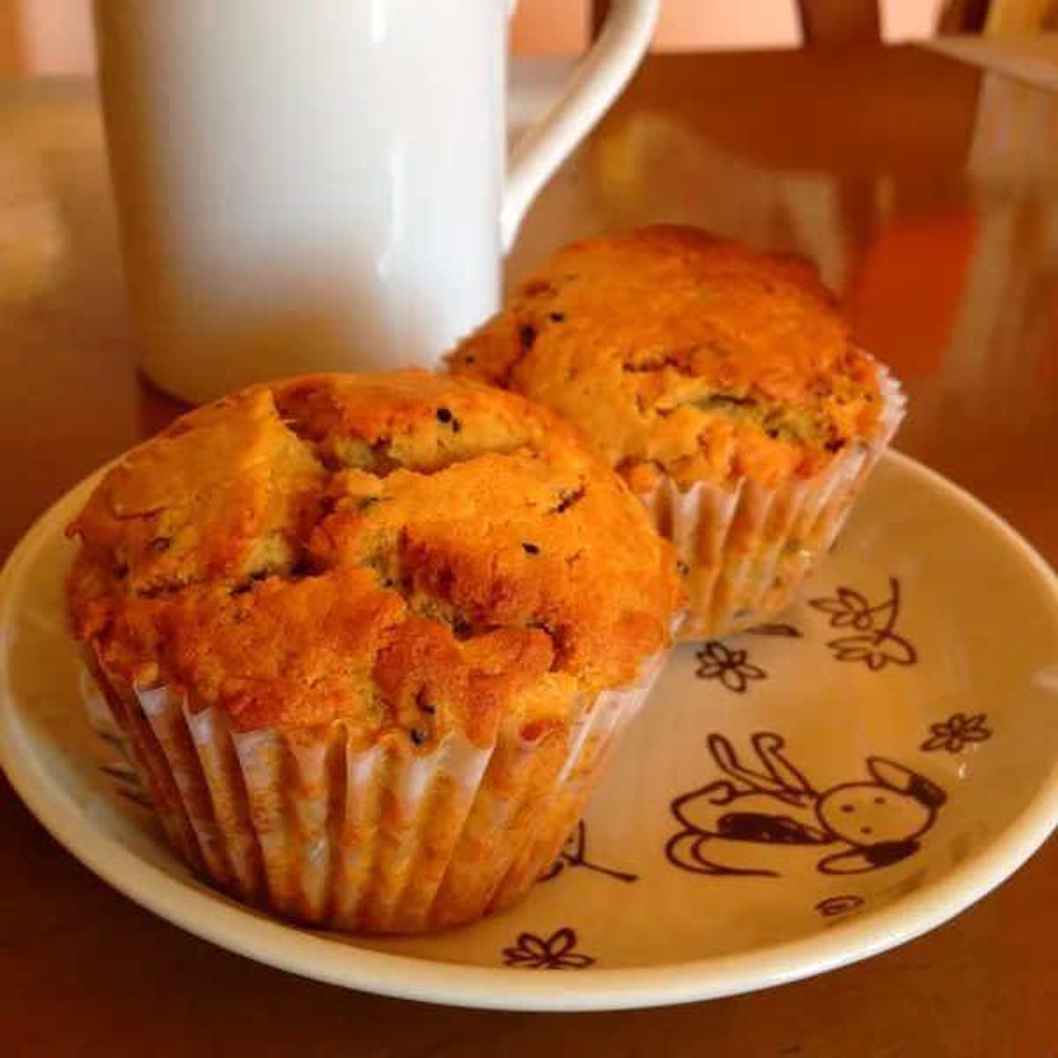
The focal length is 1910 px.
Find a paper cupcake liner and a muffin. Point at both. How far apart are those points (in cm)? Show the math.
Paper cupcake liner: pixel (367, 808), depth ~ 23.0 cm
Muffin: pixel (369, 640), depth ~ 22.6 cm
Difference across the image ~ 2.0 cm
Depth difference = 23.0 - 22.6 = 0.4 cm
Straight-line distance = sqrt(difference across the image**2 + depth difference**2) = sqrt(2.0**2 + 0.4**2) = 2.0 cm
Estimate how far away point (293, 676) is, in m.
0.223
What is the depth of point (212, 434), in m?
0.250
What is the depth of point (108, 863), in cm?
22.3
